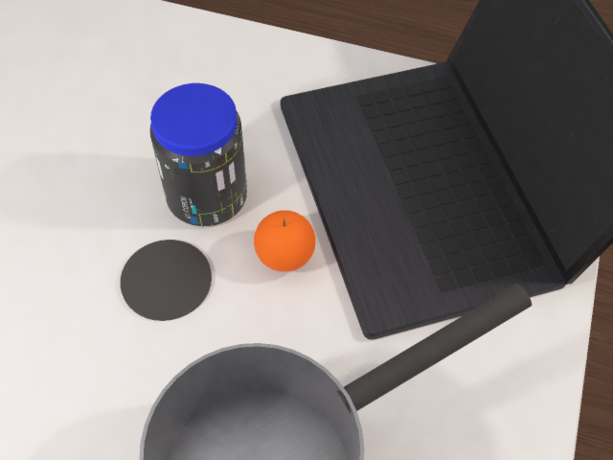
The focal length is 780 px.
estimated depth of the spot at pixel (347, 210) = 81 centimetres
the laptop seen at (467, 166) depth value = 84 centimetres
lens-to-coaster seen at (166, 280) distance = 77 centimetres
the jar seen at (199, 153) z-depth = 71 centimetres
camera range to the spot at pixel (367, 291) = 76 centimetres
